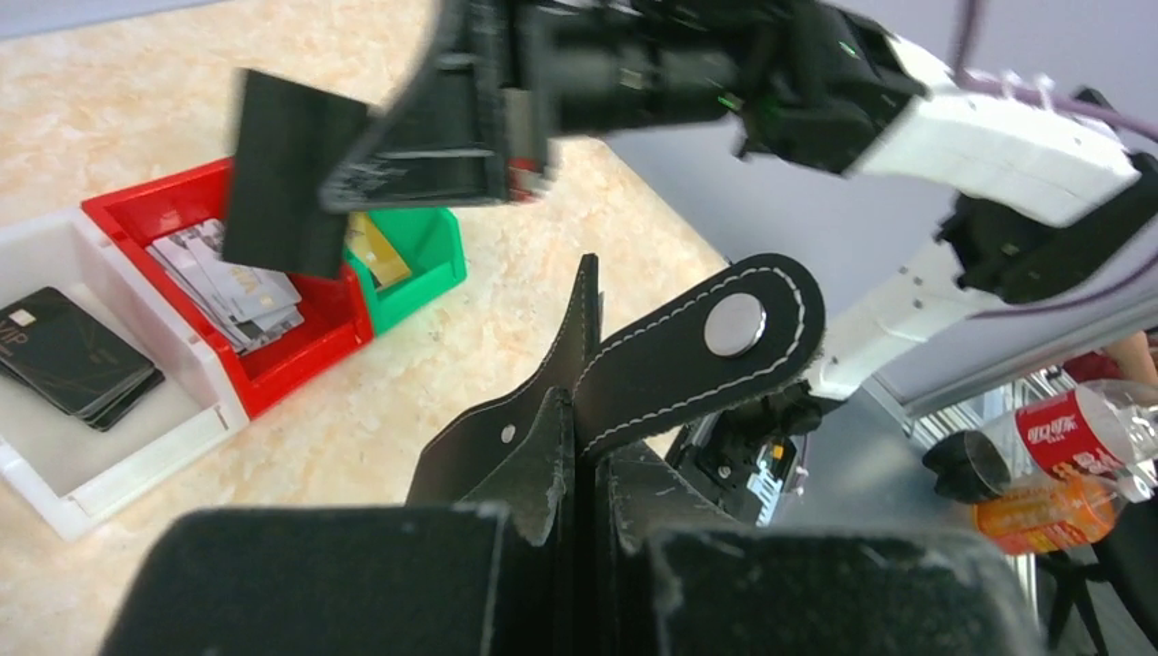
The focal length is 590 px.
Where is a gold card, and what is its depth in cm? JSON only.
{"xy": [376, 249], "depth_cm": 58.1}
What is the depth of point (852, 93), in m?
0.282
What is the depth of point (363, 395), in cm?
51.7
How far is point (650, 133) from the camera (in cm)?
92.4
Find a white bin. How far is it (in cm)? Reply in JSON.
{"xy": [78, 470], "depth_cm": 39.1}
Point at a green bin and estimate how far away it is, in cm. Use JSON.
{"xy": [424, 235], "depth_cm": 58.2}
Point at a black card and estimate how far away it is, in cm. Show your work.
Position in the image: (62, 351)
Edge pixels: (38, 391), (93, 318)
Size in the image = √((93 - 38)² + (391 - 318)²) = 91 px
Physical size ≈ 5.8 cm
Depth = focal length × physical size / size in the image = 590 × 5.8 / 91 = 37.6 cm
